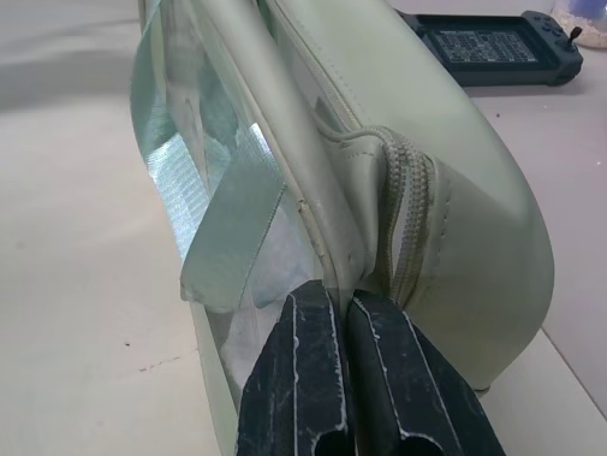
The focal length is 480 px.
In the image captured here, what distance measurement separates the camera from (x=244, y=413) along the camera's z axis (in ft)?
0.207

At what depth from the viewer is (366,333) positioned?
0.076 m

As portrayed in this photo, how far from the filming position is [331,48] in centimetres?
13.9

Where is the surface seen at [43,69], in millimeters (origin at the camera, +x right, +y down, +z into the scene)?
(-203, -124, 375)

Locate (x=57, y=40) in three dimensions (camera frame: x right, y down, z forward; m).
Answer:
(-0.207, -0.158, 0.403)

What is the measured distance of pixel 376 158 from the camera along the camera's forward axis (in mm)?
97

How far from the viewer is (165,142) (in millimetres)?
214

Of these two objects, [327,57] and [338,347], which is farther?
[327,57]

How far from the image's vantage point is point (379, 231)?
0.097 metres

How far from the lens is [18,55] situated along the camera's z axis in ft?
1.250

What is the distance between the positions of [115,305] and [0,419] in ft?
0.235

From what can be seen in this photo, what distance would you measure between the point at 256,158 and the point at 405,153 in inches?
1.24

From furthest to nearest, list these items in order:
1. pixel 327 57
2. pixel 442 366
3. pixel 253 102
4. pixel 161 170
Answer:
pixel 161 170
pixel 327 57
pixel 253 102
pixel 442 366

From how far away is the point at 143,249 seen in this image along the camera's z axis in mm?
276

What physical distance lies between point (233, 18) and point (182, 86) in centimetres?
7.3

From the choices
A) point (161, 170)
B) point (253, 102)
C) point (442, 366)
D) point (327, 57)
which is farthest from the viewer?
point (161, 170)

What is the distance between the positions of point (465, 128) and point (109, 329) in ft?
0.655

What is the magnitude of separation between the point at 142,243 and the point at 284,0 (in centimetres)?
17.5

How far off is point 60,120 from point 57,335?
0.569 ft

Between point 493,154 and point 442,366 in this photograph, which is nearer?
point 442,366

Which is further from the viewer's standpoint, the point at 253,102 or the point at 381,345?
the point at 253,102

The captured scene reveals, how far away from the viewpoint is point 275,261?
114 millimetres

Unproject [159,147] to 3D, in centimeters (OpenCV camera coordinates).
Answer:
(-6.5, -3.6, 21.7)
